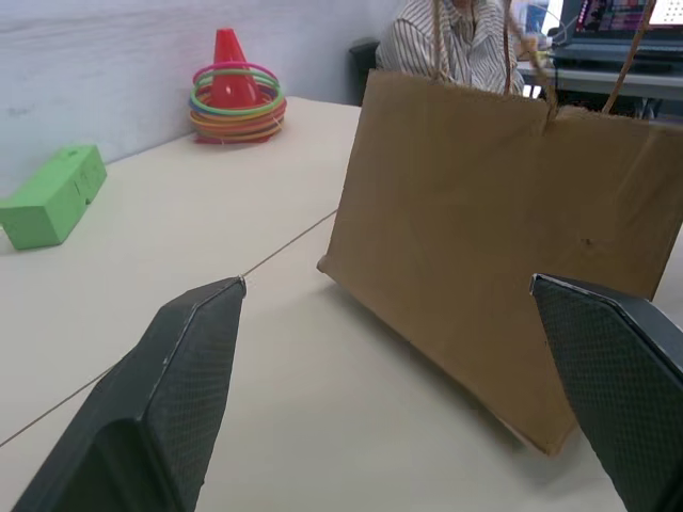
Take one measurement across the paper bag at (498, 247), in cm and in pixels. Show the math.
Actual span ≈ 15.4 cm
Edge pixels: (462, 384), (538, 101)
Apparent span = √((538 - 462)² + (384 - 101)²) = 293 px
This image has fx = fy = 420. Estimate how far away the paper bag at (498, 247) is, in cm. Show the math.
Distance from the camera = focal length × actual span / apparent span = 420 × 15.4 / 293 = 22.1 cm
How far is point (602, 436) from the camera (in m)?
0.075
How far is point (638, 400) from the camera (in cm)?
6.6
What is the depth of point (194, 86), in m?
0.690
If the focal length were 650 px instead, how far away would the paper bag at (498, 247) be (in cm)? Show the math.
Distance from the camera = focal length × actual span / apparent span = 650 × 15.4 / 293 = 34.2 cm
